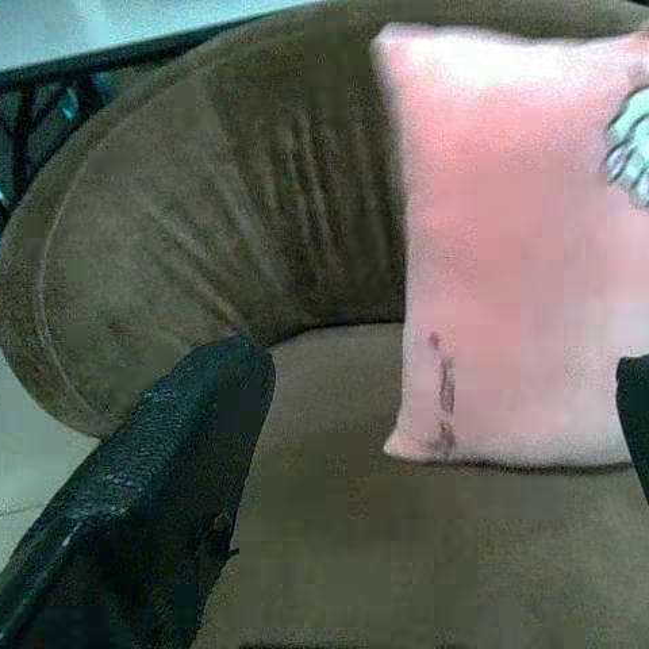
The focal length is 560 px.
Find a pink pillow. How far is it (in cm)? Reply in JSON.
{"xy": [569, 195], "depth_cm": 41.2}
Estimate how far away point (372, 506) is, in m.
0.529
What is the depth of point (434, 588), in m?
0.471
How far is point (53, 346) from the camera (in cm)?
56.5
